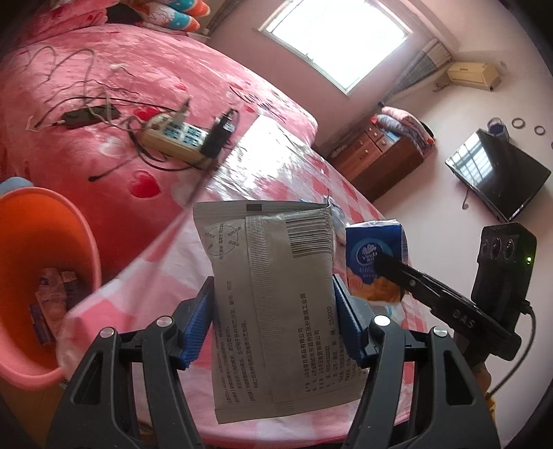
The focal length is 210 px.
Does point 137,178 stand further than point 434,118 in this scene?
No

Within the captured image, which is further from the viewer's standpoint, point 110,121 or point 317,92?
point 317,92

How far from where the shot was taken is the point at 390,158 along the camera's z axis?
148.7cm

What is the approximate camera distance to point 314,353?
8.8 centimetres

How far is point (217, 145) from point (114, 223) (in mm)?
224

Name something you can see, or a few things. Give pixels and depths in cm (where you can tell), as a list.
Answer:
- orange bin (45, 249)
- power strip (176, 137): 35.0 cm
- pink checked table (145, 272)
- flat grey packet (276, 304): 9.7 cm

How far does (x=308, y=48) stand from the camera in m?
1.956

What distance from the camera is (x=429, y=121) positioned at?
1605mm

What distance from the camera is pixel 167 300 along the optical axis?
0.129 metres

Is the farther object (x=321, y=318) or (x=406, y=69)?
(x=406, y=69)

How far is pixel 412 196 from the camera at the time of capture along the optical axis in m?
1.352

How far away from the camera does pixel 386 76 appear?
182.5 cm

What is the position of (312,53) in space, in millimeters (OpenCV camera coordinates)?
(496, -2179, 1982)

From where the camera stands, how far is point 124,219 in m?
0.227

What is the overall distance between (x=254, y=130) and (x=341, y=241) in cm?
26.7

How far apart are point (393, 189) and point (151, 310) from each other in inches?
75.00

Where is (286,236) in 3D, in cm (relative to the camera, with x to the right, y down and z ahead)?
(0.7, 0.5, 11.0)

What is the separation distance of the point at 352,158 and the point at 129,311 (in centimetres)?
219.8
